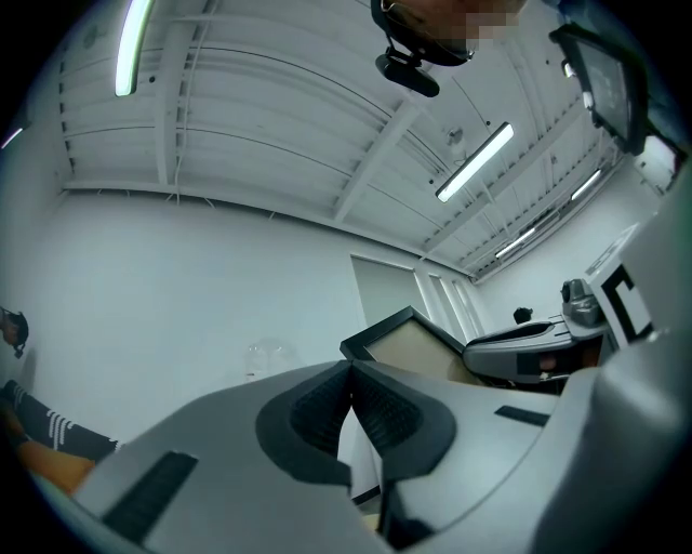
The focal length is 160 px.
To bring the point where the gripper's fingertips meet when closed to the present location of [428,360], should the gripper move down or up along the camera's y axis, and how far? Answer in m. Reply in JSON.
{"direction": "down", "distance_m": 0.035}

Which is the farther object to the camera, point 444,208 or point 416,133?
point 444,208

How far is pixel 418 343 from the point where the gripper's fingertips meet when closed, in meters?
0.095

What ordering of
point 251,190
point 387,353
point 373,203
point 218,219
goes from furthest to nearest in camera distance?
point 373,203
point 251,190
point 218,219
point 387,353

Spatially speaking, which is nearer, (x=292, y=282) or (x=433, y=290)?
(x=292, y=282)

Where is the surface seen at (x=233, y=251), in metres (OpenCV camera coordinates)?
(-1.011, -0.226, 1.236)

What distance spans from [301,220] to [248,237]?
2.328ft

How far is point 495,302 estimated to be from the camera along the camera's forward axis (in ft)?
12.304

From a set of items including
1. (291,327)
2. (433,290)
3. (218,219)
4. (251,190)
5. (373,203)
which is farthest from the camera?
(433,290)

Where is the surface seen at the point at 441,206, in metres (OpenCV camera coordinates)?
(1.372, -1.064, 2.130)

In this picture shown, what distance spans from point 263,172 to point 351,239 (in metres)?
1.347

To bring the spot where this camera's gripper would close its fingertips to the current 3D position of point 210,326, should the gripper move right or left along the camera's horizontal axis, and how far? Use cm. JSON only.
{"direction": "left", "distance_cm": 94.4}

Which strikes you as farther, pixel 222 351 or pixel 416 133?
pixel 416 133

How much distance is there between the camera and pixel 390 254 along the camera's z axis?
8.393ft

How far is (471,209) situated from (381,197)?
1573mm

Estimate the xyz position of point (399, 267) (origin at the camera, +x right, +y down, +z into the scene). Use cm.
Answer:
(81.6, -15.8, 259.1)

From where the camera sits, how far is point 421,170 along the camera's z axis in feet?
5.332

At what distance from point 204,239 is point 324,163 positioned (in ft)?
4.406

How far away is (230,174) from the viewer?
1282 millimetres

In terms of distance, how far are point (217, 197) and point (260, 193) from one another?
444 mm

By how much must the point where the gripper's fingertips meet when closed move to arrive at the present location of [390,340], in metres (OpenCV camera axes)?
(0.038, 0.016, 0.061)

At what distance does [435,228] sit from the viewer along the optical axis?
2.554 metres

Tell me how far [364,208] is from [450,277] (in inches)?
109.92

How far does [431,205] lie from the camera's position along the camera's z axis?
6.876ft

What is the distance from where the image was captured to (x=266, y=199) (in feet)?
5.001

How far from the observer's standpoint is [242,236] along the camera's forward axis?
1.363 meters

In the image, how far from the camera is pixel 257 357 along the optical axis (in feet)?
2.274
